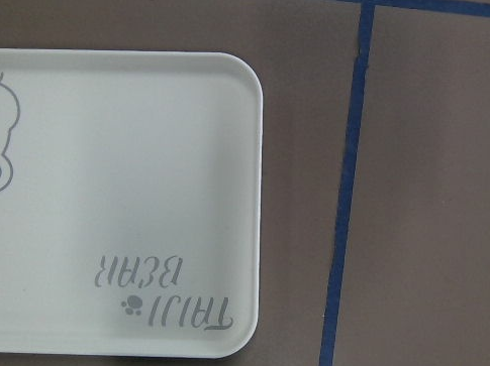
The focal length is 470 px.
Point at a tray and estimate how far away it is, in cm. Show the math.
Position in the image: (113, 161)
Edges: (108, 354), (114, 52)
Size in the image = √((114 - 108)² + (354 - 52)²) = 302 px
Real size ≈ 22.6 cm
Distance from the camera = focal length · real size / size in the image = 470 · 22.6 / 302 = 35.2 cm
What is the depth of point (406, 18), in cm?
34.7
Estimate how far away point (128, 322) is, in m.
0.354
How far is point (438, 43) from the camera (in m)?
0.348
